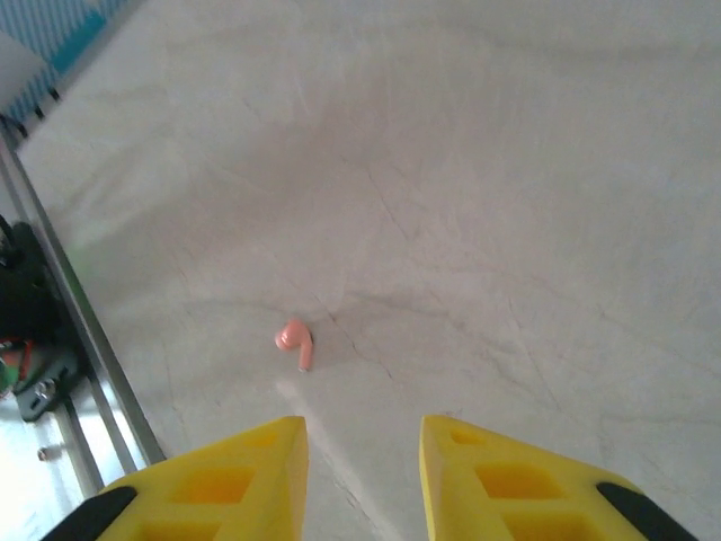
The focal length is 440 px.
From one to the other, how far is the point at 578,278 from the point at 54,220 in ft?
1.481

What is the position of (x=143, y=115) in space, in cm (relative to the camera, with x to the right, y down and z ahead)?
(-19.8, -14.7, 41.2)

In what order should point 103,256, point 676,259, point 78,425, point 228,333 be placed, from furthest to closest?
point 103,256, point 78,425, point 228,333, point 676,259

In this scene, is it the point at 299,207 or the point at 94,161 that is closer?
the point at 299,207

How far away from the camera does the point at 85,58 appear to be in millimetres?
505

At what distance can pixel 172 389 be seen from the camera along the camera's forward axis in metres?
0.310

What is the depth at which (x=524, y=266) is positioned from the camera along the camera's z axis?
239mm

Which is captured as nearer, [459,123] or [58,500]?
[459,123]

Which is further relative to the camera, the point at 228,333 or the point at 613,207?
the point at 228,333

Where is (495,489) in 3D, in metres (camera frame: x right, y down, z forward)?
(0.023, 0.035, 0.071)

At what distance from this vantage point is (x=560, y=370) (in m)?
0.219

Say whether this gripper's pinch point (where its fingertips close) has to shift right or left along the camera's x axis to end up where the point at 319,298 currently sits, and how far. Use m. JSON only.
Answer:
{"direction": "left", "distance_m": 0.024}

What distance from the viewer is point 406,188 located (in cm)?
28.1

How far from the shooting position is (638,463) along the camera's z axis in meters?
0.196

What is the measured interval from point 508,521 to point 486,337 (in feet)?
0.614

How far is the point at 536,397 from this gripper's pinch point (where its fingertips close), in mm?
157

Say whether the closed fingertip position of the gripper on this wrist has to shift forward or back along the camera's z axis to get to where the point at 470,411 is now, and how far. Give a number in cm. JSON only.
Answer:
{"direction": "forward", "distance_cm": 13.7}

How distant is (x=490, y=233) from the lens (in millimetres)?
252

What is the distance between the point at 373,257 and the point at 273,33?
230 millimetres

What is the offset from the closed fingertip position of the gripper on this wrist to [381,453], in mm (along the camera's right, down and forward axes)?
(13, 64, 149)

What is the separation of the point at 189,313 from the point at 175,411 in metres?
0.069

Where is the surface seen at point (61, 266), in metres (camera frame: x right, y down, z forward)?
(-0.267, -0.005, 0.399)

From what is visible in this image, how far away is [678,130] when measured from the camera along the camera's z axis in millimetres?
227

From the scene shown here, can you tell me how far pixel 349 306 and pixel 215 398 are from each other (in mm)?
111

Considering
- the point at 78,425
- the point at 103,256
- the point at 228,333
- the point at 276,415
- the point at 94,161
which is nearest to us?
the point at 276,415

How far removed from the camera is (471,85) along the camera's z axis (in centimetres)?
28.3

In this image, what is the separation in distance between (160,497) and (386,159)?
10.19 inches
